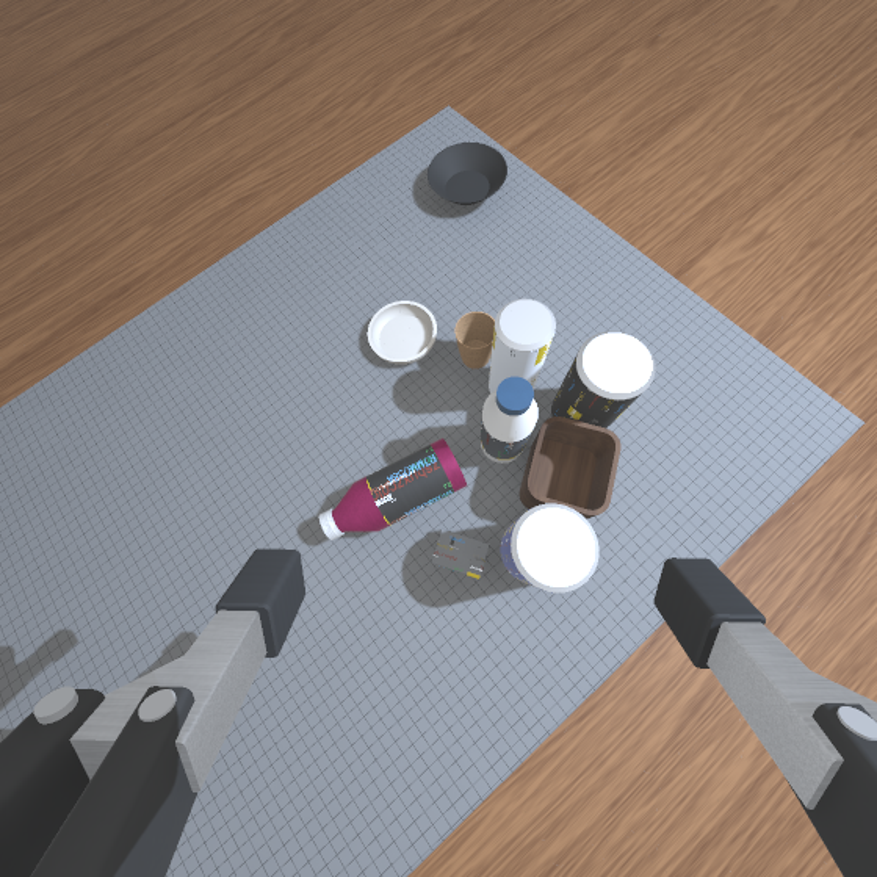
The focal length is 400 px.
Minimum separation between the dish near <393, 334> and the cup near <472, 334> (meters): 0.031
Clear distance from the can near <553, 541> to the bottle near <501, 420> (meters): 0.064
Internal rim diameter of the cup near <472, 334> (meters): 0.044
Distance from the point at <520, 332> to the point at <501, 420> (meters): 0.077
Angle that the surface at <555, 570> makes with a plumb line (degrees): 90
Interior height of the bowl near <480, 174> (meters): 0.024
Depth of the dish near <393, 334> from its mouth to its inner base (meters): 0.014
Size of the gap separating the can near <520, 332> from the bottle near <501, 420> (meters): 0.018
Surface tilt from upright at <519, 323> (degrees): 90
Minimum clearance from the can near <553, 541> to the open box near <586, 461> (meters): 0.008
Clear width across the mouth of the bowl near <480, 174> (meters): 0.106
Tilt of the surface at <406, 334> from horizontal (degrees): 0
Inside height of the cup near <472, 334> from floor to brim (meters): 0.050
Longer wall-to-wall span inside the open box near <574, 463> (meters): 0.077
